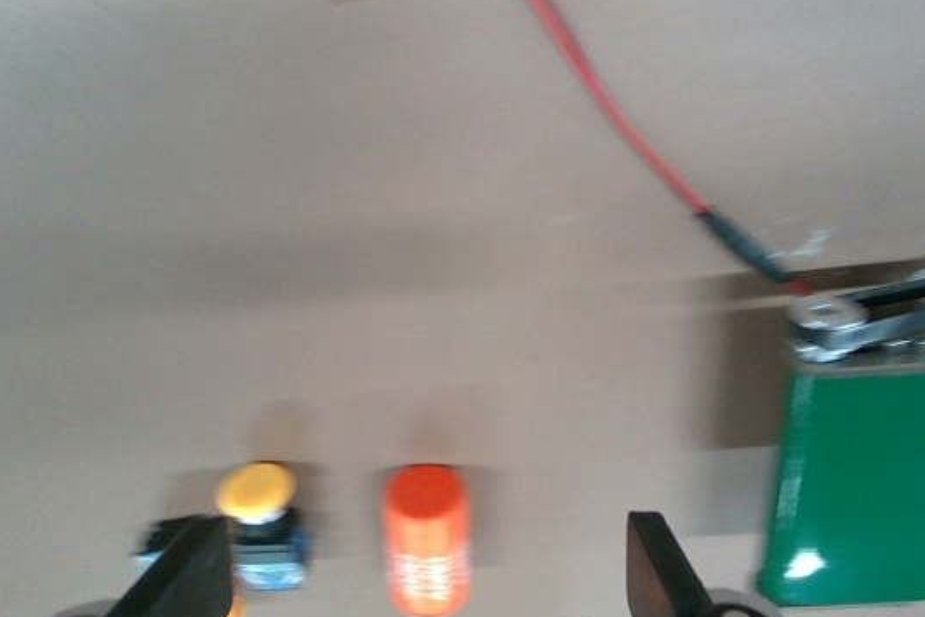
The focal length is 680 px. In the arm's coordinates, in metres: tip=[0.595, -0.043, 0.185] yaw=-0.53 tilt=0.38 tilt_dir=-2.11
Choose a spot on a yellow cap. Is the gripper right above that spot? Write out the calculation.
Yellow cap: pixel (254, 494)
Going straight down, the gripper lands at: (454, 226)
Error right in the picture ≈ -0.118 m
Error up in the picture ≈ -0.153 m
Picture right, in the arm's axes = (cos(yaw), sin(yaw)) = (cos(-0.53), sin(-0.53)) = (0.863, -0.506)
Picture up, in the arm's axes = (-sin(yaw), cos(yaw)) = (0.506, 0.863)
Move = error right · picture right + error up · picture up = -0.118 · (0.863, -0.506) + (-0.153) · (0.506, 0.863) = (-0.179, -0.072) m
New position = tip + move = (0.595, -0.043) + (-0.179, -0.072) = (0.416, -0.115) m
Length of the move = √((-0.179)² + (-0.072)²) = 0.193 m
Lined up (within 0.02 m)? 0.193 ≥ 0.02, so no
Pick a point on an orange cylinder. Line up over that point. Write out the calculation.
Orange cylinder: pixel (425, 494)
Going straight down, the gripper lands at: (454, 226)
Error right in the picture ≈ -0.020 m
Error up in the picture ≈ -0.153 m
Picture right, in the arm's axes = (cos(yaw), sin(yaw)) = (cos(-0.53), sin(-0.53)) = (0.863, -0.506)
Picture up, in the arm's axes = (-sin(yaw), cos(yaw)) = (0.506, 0.863)
Move = error right · picture right + error up · picture up = -0.020 · (0.863, -0.506) + (-0.153) · (0.506, 0.863) = (-0.095, -0.122) m
New position = tip + move = (0.595, -0.043) + (-0.095, -0.122) = (0.500, -0.165) m
Length of the move = √((-0.095)² + (-0.122)²) = 0.155 m
Lined up before the move (within 0.02 m)? 0.155 ≥ 0.02, so no
